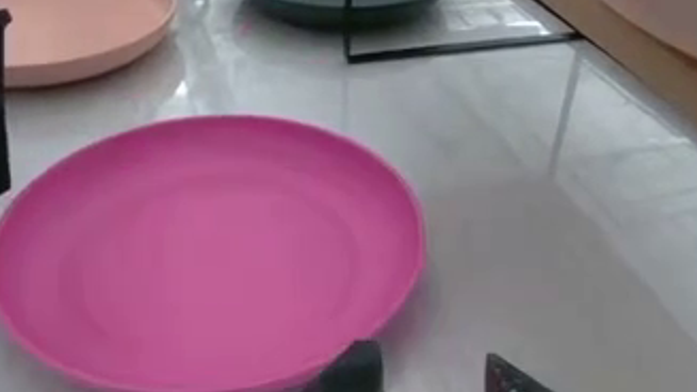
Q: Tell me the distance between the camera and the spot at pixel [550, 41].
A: It's roughly 54.7 cm from the lens.
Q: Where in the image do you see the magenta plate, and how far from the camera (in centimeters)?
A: [205, 254], 33.9 cm
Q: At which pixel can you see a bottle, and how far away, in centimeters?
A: The camera can't see the bottle from here.
